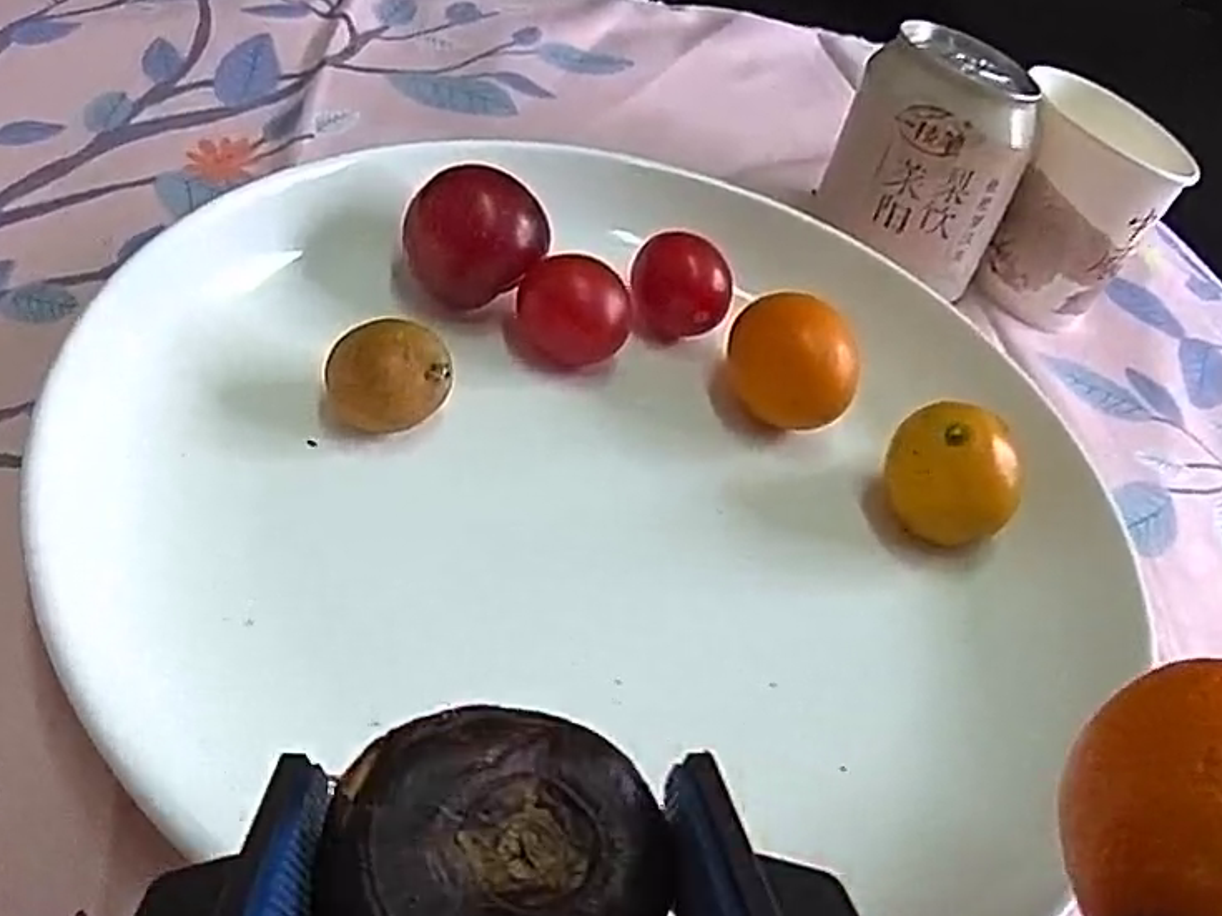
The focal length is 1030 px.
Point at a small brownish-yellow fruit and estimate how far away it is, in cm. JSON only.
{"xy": [388, 376], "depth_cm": 22.8}
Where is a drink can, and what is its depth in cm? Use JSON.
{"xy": [946, 160], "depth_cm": 29.3}
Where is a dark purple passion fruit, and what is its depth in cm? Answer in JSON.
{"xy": [496, 876], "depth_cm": 10.4}
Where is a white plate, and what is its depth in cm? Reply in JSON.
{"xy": [591, 637], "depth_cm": 21.6}
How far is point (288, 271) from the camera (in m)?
0.26
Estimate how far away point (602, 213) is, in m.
0.30
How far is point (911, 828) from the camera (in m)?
0.19
